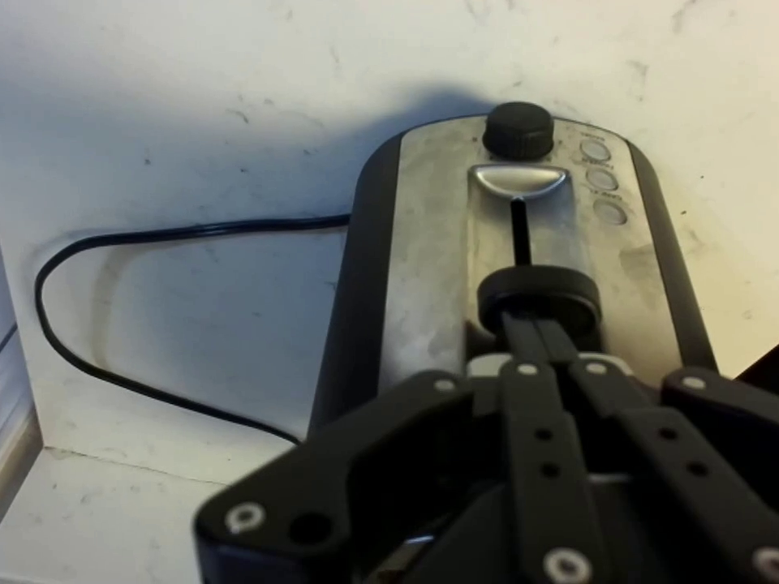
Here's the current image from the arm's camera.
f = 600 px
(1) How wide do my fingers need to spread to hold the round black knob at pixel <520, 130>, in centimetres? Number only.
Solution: 2.7
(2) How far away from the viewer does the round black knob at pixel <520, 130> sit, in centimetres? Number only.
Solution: 23.5
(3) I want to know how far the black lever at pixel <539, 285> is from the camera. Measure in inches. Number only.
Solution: 6.8
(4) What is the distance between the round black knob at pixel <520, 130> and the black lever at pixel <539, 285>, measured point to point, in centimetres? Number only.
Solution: 8.9
